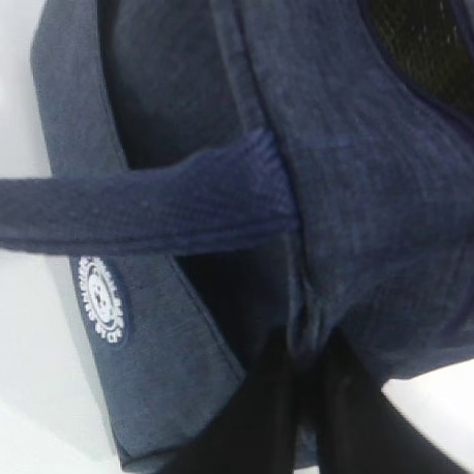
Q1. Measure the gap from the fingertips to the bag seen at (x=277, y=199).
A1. roughly 49mm

